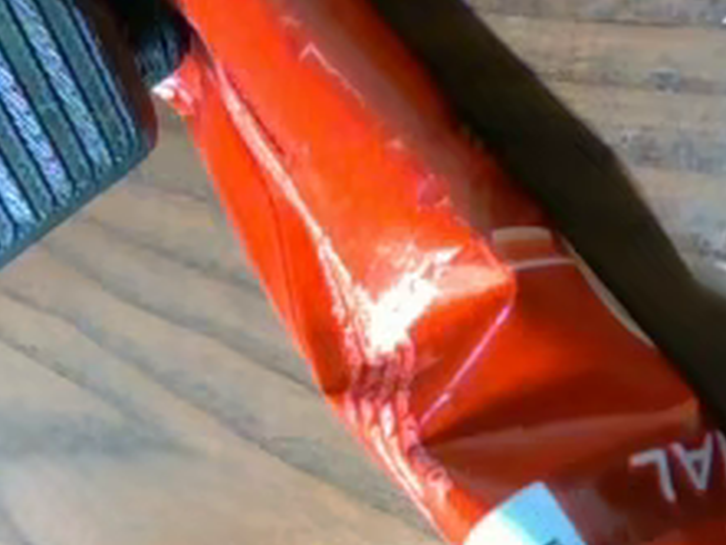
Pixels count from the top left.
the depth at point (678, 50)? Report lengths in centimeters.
Approximately 6.2 centimeters
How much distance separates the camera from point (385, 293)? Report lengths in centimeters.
Approximately 7.7 centimeters
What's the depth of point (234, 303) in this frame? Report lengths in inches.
Approximately 4.6 inches
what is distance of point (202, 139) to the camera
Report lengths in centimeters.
Approximately 9.5 centimeters
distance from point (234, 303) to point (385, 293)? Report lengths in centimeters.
Approximately 4.3 centimeters
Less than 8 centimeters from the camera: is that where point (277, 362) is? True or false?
False
